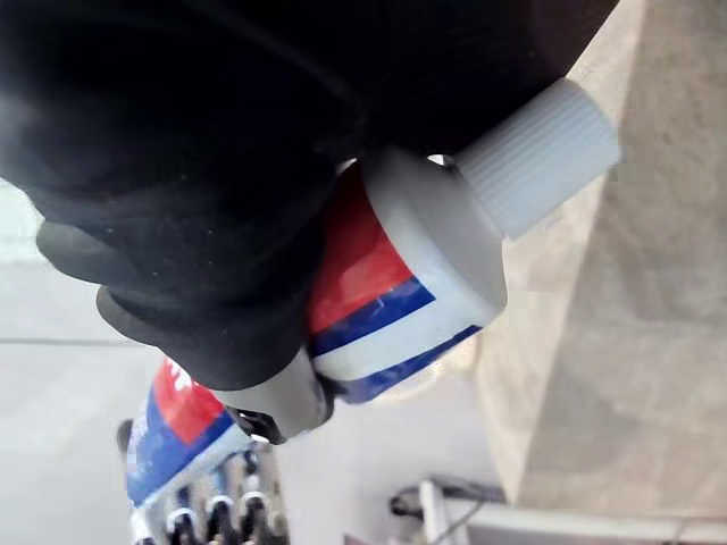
Input: How far away does pixel (688, 219) sit from the point where this was shot in cm?
Output: Seen from the camera, pixel (688, 219) lies at a depth of 13.0 centimeters.
Input: At which pixel can you see the white cap, and how far away, in cm?
Output: (535, 142), 7.1 centimeters
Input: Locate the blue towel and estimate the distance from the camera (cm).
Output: I can't see the blue towel here.
Input: For the log: distance between pixel (475, 179) and pixel (416, 148) in cm?
Output: distance from pixel (475, 179) to pixel (416, 148) is roughly 1.5 centimeters
